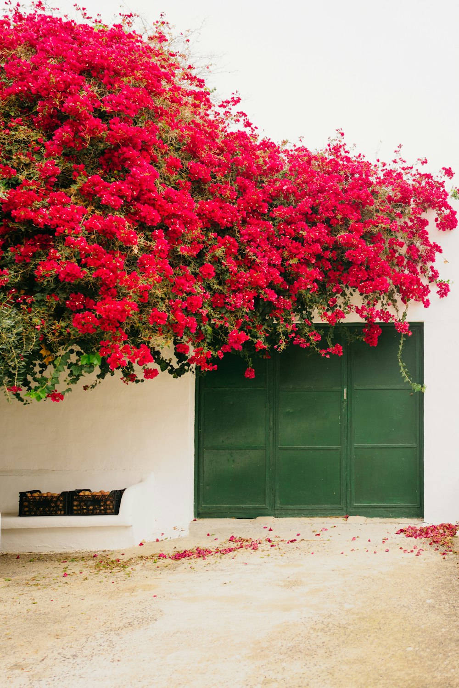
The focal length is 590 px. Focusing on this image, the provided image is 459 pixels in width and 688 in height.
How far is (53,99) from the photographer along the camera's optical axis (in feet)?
14.7

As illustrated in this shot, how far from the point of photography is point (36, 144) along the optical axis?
4.59m

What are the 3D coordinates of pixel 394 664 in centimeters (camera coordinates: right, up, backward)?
(84, -163, -299)

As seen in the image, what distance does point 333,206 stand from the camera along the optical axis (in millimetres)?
5676

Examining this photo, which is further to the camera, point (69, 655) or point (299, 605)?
point (299, 605)

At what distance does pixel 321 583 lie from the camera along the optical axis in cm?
433

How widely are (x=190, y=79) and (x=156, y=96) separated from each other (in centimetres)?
76

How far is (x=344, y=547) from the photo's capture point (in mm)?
5258

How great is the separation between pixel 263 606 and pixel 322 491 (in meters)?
2.46

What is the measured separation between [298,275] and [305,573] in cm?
265

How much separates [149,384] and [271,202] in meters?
2.25

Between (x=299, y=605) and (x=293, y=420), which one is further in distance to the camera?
(x=293, y=420)

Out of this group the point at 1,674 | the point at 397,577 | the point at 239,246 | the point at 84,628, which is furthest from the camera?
the point at 239,246

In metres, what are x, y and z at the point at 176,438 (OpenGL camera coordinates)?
(-0.56, -0.99, -6.11)

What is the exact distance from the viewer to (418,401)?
20.5 feet

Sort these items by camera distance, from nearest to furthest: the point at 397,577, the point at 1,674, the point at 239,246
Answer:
1. the point at 1,674
2. the point at 397,577
3. the point at 239,246

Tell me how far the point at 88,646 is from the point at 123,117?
12.6 feet

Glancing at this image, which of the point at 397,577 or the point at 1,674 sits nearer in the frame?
the point at 1,674

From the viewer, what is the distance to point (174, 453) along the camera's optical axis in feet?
20.0

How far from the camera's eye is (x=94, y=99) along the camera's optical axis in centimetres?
464

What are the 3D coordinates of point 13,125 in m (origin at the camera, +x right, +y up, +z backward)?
(-1.67, 1.69, -4.55)

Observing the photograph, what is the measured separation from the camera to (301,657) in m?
3.11

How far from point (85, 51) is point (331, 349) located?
344 centimetres
